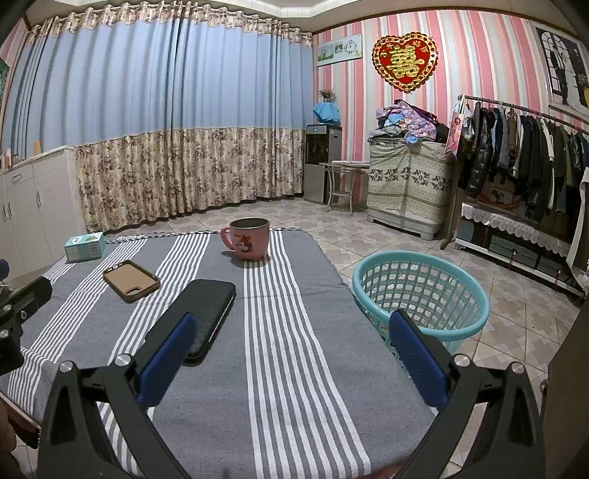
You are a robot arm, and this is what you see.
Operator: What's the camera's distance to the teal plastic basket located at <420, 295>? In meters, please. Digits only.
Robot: 0.460
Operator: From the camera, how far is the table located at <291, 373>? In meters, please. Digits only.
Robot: 0.206
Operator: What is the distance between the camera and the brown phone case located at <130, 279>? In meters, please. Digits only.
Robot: 0.345
